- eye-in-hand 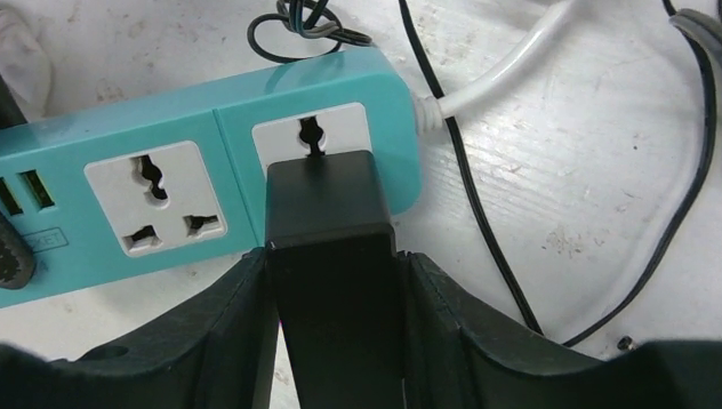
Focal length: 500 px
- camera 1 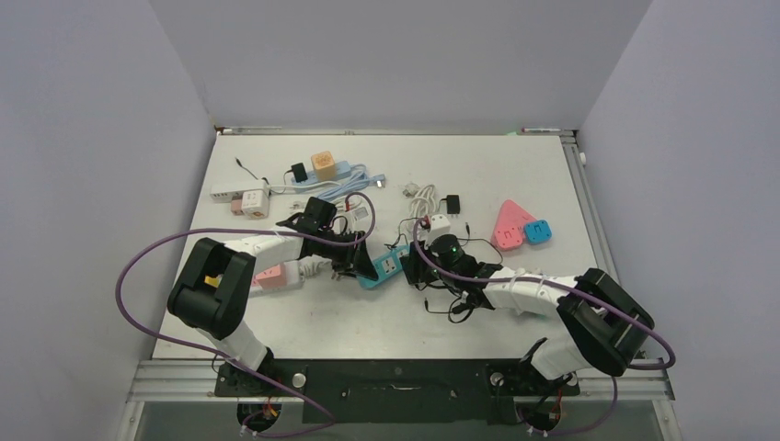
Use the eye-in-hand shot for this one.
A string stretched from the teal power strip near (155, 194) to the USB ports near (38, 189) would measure 3 cm.
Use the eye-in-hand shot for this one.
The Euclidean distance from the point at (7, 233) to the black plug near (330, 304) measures 10 cm.
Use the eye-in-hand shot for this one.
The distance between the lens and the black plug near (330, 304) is 12 cm.
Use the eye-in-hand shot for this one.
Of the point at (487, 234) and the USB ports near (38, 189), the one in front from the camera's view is the USB ports near (38, 189).
